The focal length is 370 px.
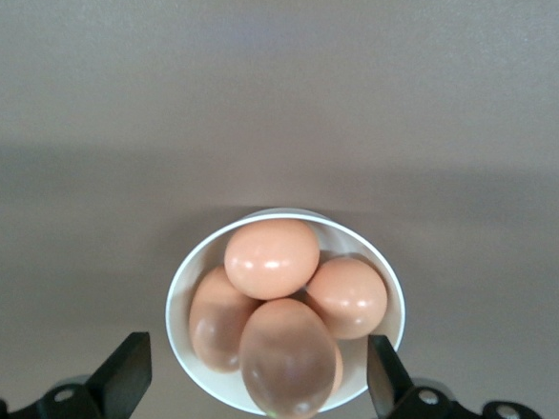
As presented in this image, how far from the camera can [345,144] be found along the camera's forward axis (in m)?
0.202

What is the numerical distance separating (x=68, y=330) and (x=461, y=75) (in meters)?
0.281

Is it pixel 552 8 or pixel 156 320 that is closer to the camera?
pixel 552 8

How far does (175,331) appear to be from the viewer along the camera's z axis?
7.62 inches

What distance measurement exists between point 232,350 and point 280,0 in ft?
0.581

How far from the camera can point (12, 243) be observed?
0.222 metres

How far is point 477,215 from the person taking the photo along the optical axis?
213 mm

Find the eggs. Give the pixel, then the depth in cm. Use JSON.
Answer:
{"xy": [284, 358], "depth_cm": 16.0}

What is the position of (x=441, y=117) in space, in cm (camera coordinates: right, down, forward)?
(8.7, -5.0, 19.7)

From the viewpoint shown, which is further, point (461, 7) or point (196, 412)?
point (196, 412)

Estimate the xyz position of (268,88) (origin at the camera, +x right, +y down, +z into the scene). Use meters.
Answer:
(-0.006, -0.064, 0.193)

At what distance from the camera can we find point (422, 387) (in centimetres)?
10.8

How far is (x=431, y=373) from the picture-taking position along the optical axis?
0.248 m

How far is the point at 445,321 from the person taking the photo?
0.774ft

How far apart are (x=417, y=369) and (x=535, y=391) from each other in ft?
0.287

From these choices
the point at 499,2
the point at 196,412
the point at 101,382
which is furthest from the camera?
the point at 196,412

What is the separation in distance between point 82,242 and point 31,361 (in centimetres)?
9.9

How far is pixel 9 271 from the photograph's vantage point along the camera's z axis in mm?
228
